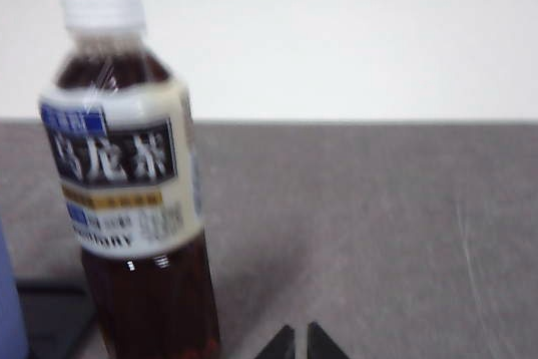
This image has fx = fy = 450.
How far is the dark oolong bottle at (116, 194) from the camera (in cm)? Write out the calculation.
True size ≈ 5.8 cm
Endpoints: (65, 203), (196, 181)
Size in the image = √((196 - 65)² + (203 - 181)²) = 133 px
Distance = focal length × true size / size in the image = 450 × 5.8 / 133 = 19.6 cm
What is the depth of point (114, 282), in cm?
21.6
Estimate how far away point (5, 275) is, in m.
0.248
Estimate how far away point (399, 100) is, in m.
0.679
